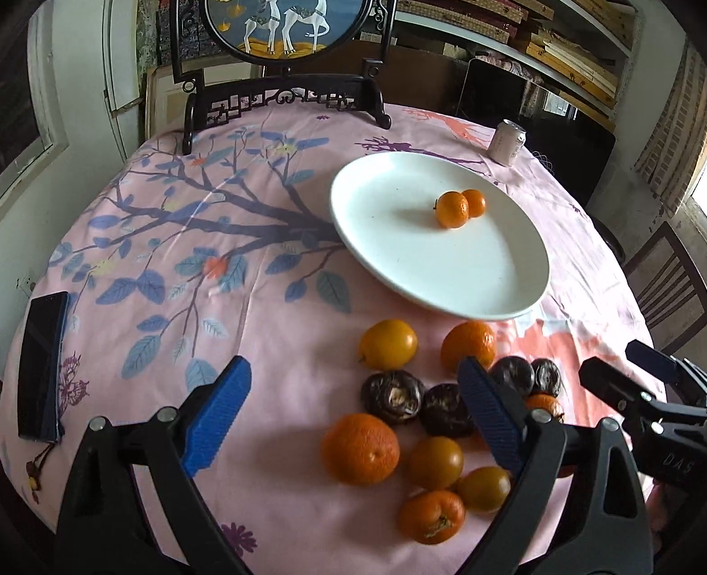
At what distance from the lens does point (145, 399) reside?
0.492ft

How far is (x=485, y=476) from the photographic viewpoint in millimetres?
131

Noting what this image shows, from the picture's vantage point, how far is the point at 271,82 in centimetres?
38.4

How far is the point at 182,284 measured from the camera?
0.706ft

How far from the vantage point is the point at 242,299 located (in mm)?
216

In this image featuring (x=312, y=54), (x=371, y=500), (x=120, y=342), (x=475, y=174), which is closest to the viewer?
(x=371, y=500)

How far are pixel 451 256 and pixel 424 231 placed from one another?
0.134 feet

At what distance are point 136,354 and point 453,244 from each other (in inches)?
12.64

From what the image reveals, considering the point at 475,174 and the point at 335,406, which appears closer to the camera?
the point at 335,406

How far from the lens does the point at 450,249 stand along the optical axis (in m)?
0.278

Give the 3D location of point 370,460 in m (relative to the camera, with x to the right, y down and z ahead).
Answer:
(0.009, 0.093, 0.128)

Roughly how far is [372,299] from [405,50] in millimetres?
1158

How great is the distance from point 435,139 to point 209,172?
420mm

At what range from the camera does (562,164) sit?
1.024 m

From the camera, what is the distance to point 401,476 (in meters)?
0.151

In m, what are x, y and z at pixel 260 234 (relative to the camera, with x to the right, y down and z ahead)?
(-0.092, -0.053, 0.262)

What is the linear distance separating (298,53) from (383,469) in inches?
22.69

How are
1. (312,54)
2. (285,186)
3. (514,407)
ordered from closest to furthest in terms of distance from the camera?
(514,407), (285,186), (312,54)

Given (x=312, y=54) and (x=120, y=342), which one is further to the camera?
(x=312, y=54)

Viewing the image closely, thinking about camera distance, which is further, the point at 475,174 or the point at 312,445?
the point at 475,174

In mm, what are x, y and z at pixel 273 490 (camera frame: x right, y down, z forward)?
(-50, 128, 135)

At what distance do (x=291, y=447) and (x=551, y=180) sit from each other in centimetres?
66.8

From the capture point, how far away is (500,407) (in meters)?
0.076
